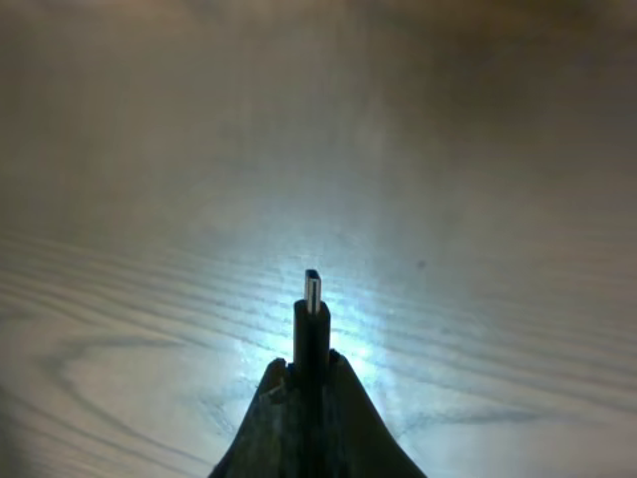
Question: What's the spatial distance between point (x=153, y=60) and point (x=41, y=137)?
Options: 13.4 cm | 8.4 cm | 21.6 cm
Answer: 8.4 cm

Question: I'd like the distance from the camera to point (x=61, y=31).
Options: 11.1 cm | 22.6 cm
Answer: 22.6 cm

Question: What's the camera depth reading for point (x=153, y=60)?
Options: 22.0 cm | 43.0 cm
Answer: 22.0 cm

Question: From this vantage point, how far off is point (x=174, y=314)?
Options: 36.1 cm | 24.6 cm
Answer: 24.6 cm

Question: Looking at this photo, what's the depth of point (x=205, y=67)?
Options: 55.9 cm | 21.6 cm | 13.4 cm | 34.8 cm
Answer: 21.6 cm

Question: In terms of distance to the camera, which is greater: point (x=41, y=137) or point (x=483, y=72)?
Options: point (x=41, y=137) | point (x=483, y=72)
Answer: point (x=41, y=137)

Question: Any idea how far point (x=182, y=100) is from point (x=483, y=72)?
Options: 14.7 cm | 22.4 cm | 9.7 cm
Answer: 14.7 cm

